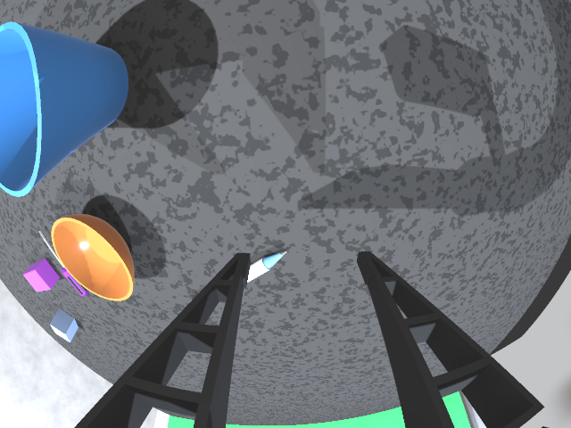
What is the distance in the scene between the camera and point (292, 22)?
0.099 metres

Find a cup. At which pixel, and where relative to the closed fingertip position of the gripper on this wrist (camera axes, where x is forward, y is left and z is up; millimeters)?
(62, 104), offset (-58, 97, 64)

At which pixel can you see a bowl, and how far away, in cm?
(95, 255), 17.5 cm

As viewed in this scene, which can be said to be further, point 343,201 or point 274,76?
point 343,201

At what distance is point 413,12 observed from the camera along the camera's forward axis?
0.090 meters

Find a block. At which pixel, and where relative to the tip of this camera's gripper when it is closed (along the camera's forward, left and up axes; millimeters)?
(41, 275), offset (61, 311, -55)

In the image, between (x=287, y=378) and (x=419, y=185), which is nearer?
(x=419, y=185)

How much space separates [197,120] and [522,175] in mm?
277

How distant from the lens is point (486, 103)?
4.56 inches

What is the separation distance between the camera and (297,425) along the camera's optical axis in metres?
0.619

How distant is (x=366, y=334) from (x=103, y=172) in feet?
1.027

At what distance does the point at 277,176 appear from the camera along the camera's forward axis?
0.483 ft

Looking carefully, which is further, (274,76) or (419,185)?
(419,185)

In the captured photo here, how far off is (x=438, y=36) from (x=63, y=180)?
0.300m

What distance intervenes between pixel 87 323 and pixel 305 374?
362mm

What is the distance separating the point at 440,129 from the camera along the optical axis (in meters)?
0.129

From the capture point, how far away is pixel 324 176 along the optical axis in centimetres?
14.7

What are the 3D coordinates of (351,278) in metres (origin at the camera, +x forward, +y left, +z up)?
(0.196, -0.057, -0.056)

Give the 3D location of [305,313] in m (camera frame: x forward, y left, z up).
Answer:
(0.221, -0.020, -0.098)

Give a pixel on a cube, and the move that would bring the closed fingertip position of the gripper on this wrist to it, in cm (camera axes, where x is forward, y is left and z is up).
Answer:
[64, 325], offset (12.4, 37.1, -16.2)

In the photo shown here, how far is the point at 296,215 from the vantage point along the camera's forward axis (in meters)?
0.162

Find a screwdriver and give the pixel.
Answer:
[67,275]
